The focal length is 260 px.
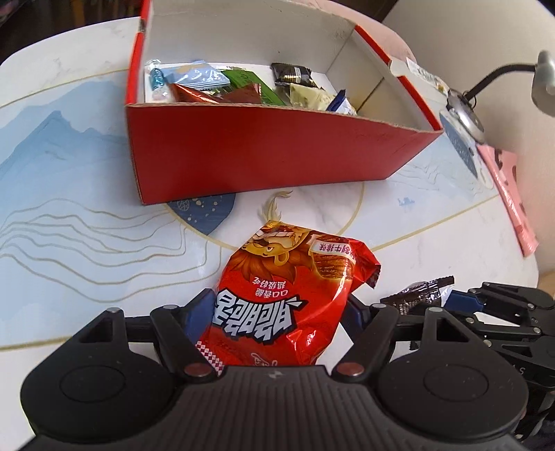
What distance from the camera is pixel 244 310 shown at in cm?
12.8

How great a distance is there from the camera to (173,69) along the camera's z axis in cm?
24.7

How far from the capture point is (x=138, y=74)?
117mm

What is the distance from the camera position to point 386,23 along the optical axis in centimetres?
84.3

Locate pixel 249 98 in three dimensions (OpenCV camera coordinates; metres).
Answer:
(-0.023, -0.123, 0.217)

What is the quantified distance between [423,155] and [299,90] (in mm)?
257

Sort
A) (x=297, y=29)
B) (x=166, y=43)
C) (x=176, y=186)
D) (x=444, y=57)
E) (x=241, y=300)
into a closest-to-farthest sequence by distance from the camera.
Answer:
(x=241, y=300), (x=176, y=186), (x=166, y=43), (x=297, y=29), (x=444, y=57)

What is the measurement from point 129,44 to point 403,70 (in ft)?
2.09

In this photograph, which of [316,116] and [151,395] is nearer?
[151,395]

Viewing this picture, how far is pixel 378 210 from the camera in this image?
0.28 meters

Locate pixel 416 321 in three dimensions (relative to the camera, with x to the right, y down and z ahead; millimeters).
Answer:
(57, 36, 88)

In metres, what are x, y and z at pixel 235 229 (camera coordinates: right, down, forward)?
(-0.033, -0.002, 0.214)

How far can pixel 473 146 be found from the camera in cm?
53.1

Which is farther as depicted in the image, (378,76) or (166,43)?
(378,76)

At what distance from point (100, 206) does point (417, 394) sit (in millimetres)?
229

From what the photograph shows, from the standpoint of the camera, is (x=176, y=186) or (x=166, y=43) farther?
(x=166, y=43)

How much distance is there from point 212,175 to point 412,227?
0.25 meters

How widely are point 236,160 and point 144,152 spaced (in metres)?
0.06

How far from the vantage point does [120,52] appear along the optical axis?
0.24 meters

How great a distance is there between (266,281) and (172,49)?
29.5 centimetres

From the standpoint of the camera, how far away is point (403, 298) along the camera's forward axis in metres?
0.18

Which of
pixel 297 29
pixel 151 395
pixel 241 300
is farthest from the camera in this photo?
pixel 297 29

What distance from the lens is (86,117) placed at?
7.82 inches
